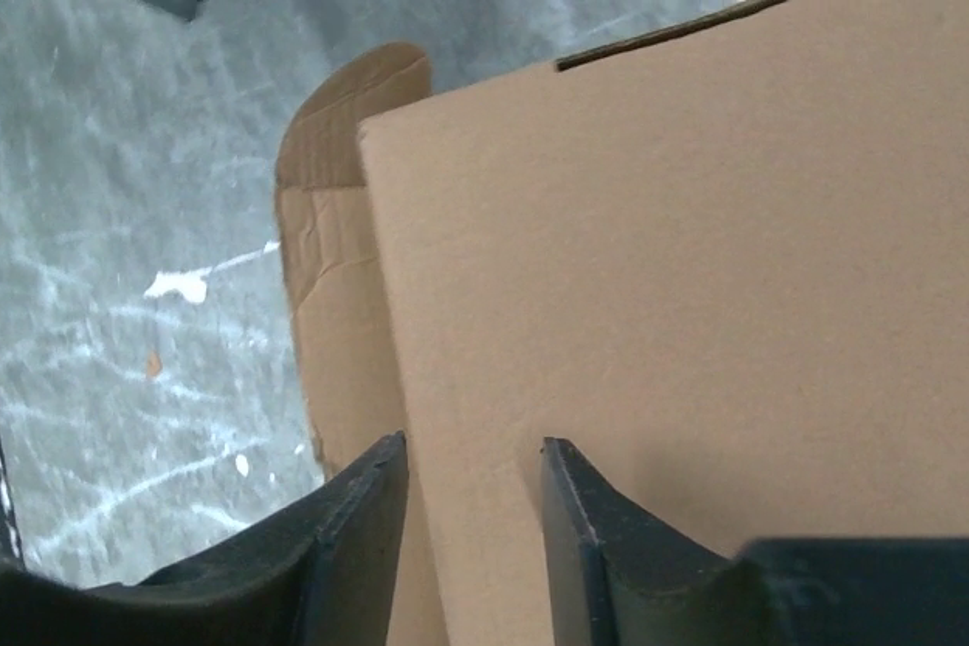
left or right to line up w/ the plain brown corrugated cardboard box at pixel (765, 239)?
I'm going with right.
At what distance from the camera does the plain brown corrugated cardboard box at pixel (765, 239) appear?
The plain brown corrugated cardboard box at pixel (765, 239) sits about 16.6 cm away.
